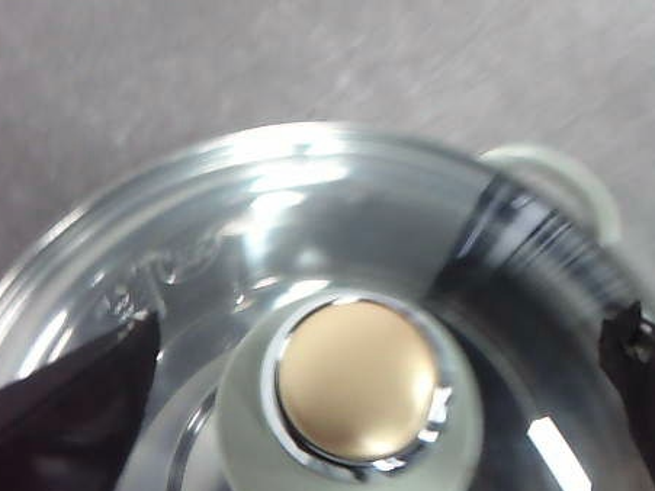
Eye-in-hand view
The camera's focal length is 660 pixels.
How far past the fingertips, in the pointing direction, is the knob in mm? Number only.
19
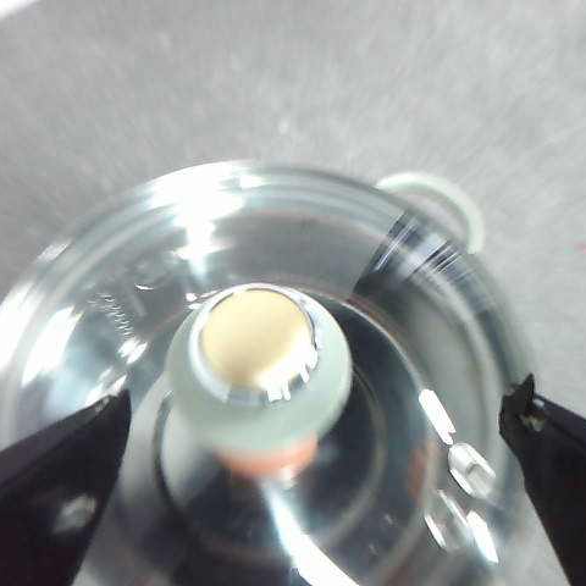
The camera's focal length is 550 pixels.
How far past the fingertips, in the pointing direction, is the knob near (259, 358) in mm? Number only.
56
